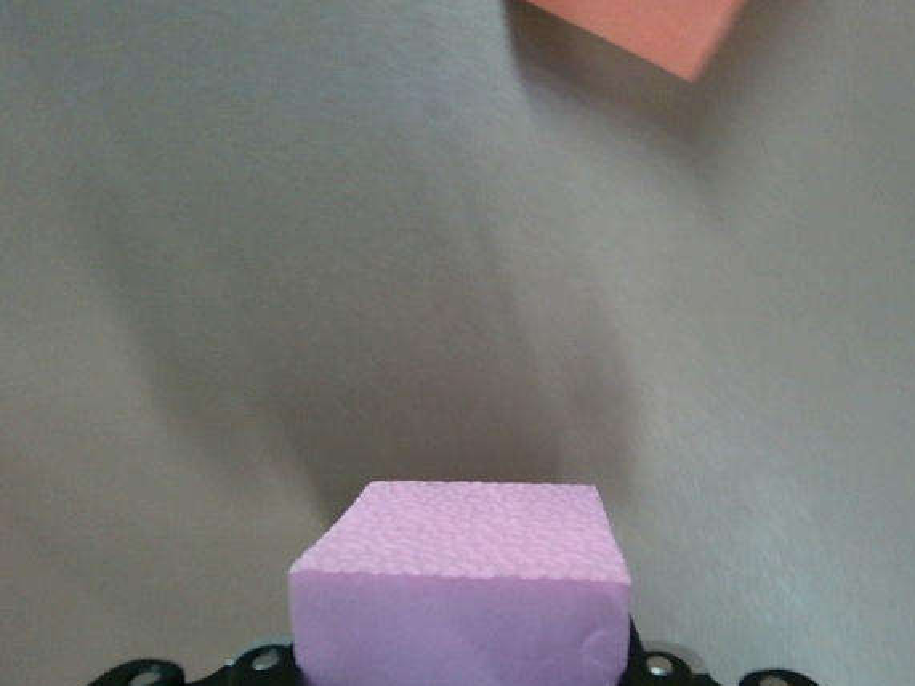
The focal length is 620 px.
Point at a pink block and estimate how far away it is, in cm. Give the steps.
Location: (460, 609)
Endpoints: (292, 625), (628, 625)
Apparent size = 628 - 292 = 336 px
True size ~ 5.9 cm
Depth = focal length * true size / apparent size = 620 * 5.9 / 336 = 10.9 cm
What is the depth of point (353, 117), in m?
0.178
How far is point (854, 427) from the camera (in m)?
0.178
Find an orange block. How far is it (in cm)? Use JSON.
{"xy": [675, 32], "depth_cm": 14.7}
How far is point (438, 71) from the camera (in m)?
0.174
